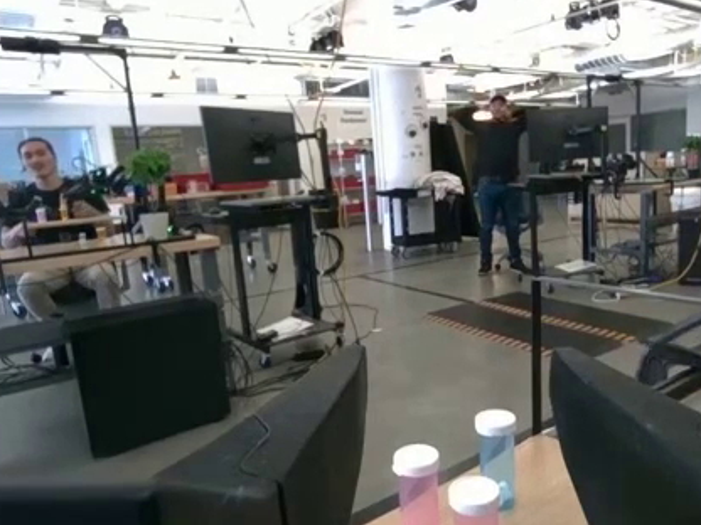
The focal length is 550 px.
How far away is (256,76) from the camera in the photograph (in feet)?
14.632

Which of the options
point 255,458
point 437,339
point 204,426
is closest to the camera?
point 255,458

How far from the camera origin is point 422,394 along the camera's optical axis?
7.735 feet

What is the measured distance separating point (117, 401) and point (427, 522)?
86.09 inches

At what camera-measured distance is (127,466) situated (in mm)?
2173

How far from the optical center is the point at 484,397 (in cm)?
221.4

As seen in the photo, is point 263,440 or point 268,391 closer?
point 263,440

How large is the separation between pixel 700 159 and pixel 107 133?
4.272 meters

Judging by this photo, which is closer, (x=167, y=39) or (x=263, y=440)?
(x=263, y=440)

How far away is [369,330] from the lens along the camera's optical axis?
3314mm

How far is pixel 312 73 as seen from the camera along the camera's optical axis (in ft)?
14.730

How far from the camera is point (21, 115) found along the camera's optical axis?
4135 millimetres

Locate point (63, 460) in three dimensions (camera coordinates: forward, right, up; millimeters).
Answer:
(2290, -1140, -794)

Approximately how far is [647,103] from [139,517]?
5.159 m

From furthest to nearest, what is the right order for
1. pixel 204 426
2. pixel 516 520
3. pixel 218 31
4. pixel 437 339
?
1. pixel 218 31
2. pixel 437 339
3. pixel 204 426
4. pixel 516 520

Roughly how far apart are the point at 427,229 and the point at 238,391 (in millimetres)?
2218

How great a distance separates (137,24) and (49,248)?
2634mm

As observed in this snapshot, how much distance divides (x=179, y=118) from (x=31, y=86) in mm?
968

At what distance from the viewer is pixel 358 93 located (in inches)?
175.67

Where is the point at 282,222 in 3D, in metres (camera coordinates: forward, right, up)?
(2.788, -0.330, 0.196)

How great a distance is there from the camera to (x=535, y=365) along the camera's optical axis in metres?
0.441

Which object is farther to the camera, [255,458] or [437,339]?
[437,339]

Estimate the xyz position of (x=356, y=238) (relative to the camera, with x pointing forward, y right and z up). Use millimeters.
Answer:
(5012, 69, 221)
